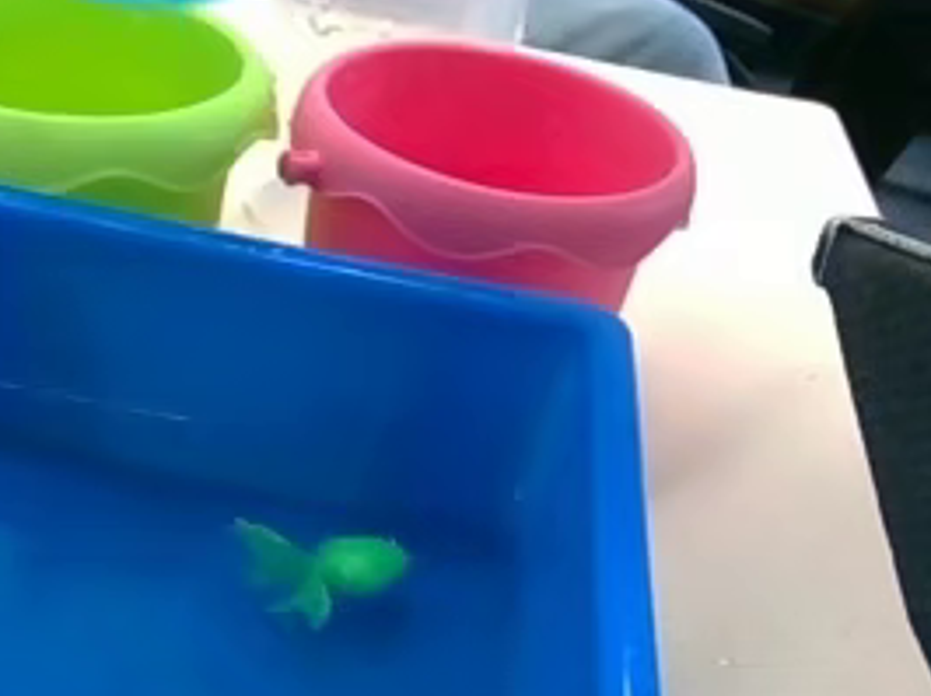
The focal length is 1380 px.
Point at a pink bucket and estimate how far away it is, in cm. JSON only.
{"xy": [449, 141], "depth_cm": 43.5}
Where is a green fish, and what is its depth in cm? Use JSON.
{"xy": [348, 561], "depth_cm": 33.0}
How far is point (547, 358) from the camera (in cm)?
32.2
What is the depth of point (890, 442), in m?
0.092
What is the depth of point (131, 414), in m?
0.351
